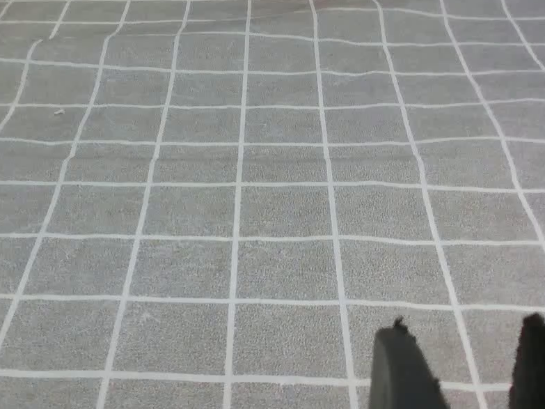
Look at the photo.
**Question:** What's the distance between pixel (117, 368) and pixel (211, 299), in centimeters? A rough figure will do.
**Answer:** About 5 cm.

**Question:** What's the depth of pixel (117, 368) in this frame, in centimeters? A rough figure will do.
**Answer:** The camera is 25 cm from pixel (117, 368).

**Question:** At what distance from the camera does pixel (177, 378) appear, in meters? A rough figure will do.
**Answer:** 0.25 m from the camera.

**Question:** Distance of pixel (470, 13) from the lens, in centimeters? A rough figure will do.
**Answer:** The camera is 49 cm from pixel (470, 13).

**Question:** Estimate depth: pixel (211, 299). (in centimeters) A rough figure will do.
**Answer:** About 28 cm.

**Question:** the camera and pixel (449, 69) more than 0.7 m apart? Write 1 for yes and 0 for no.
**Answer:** 0

